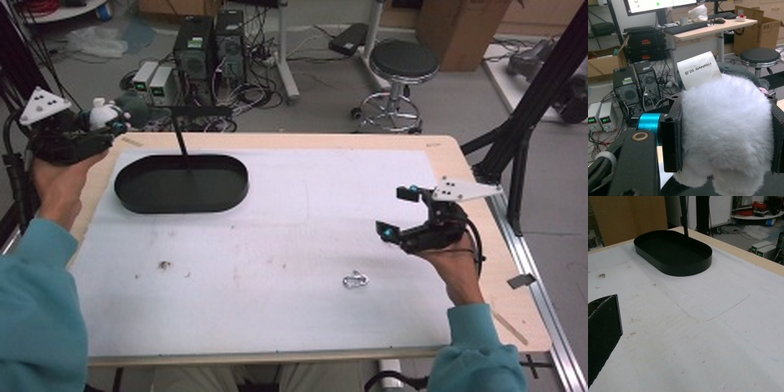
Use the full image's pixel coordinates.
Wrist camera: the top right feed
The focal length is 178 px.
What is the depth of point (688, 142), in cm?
8.0
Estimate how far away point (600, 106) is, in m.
1.492
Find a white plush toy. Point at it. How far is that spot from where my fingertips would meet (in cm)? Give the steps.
Where the fingertips would meet: at (719, 109), depth ≈ 11.4 cm
White plush toy: at (723, 131), depth ≈ 7.7 cm
Forward = object depth - fingertip depth = 7.7 - 11.4 = -3.7 cm
Right of the fingertips ≈ -0.1 cm
Down from the fingertips ≈ 0.7 cm
Straight-line distance = √(forward² + right² + down²) = √((-3.7)² + (-0.1)² + 0.7²) = 3.8 cm
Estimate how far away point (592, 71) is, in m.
2.086
